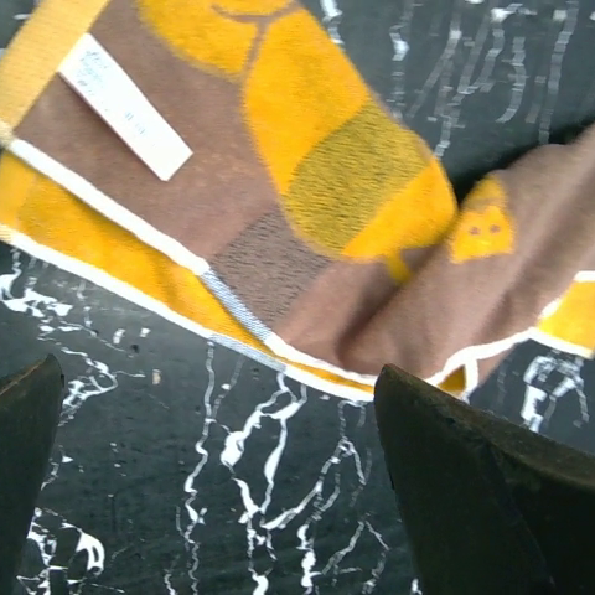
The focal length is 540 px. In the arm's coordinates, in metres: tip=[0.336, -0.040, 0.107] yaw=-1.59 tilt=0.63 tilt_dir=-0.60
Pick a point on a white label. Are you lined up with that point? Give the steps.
White label: pixel (98, 79)
Where the gripper would land if it went straight down: (139, 277)
Gap right in the picture ~ -0.013 m
Gap up in the picture ~ 0.078 m
Picture right, in the arm's axes = (cos(yaw), sin(yaw)) = (cos(-1.59), sin(-1.59)) = (-0.019, -1.000)
Picture up, in the arm's axes = (-sin(yaw), cos(yaw)) = (1.000, -0.019)
Move = gap right * picture right + gap up * picture up = -0.013 * (-0.019, -1.000) + 0.078 * (1.000, -0.019) = (0.078, 0.012) m
Target = tip + move = (0.336, -0.040) + (0.078, 0.012) = (0.414, -0.028) m
Length of the move = sqrt(0.078**2 + 0.012**2) = 0.079 m
Lined up (within 0.02 m)? 0.079 >= 0.02, so no
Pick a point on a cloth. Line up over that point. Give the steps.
Cloth: pixel (306, 248)
Where the gripper would land if it went straight down: (139, 277)
Gap right in the picture ~ 0.079 m
Gap up in the picture ~ 0.007 m
Picture right, in the arm's axes = (cos(yaw), sin(yaw)) = (cos(-1.59), sin(-1.59)) = (-0.019, -1.000)
Picture up, in the arm's axes = (-sin(yaw), cos(yaw)) = (1.000, -0.019)
Move = gap right * picture right + gap up * picture up = 0.079 * (-0.019, -1.000) + 0.007 * (1.000, -0.019) = (0.005, -0.079) m
Target = tip + move = (0.336, -0.040) + (0.005, -0.079) = (0.341, -0.119) m
Length of the move = sqrt(0.005**2 + (-0.079)**2) = 0.079 m
Lined up to begin with (within 0.02 m)? 0.079 >= 0.02, so no
